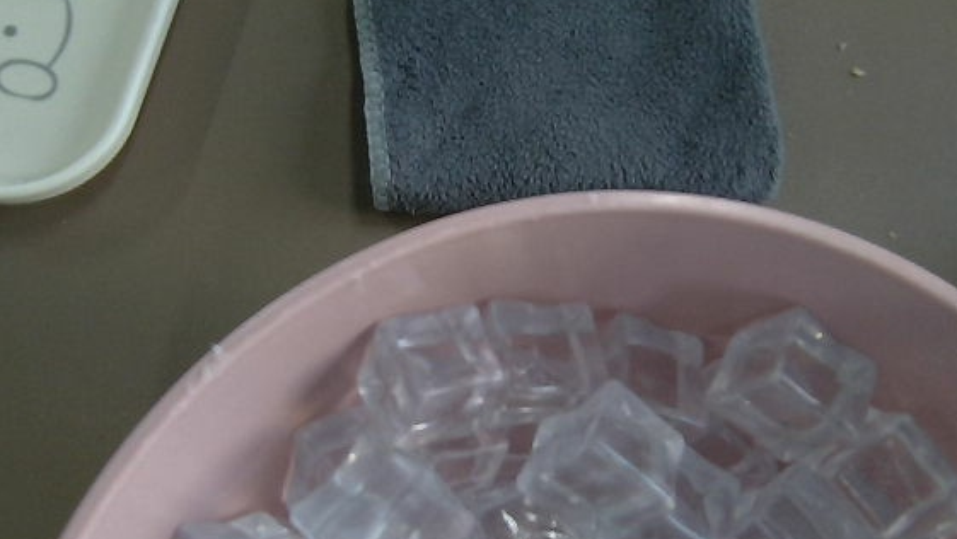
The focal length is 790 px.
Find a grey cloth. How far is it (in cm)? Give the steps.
Position in the image: (533, 65)
Edges: (363, 77), (762, 60)
Span in pixels = sqrt((762 - 363)^2 + (77 - 60)^2) = 399 px
Physical span ≈ 11.9 cm
Depth = focal length * physical span / span in pixels = 790 * 11.9 / 399 = 23.6 cm
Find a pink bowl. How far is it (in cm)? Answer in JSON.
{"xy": [700, 265], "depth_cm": 14.9}
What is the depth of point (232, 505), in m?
0.160
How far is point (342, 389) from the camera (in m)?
0.166
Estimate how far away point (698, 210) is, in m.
0.137
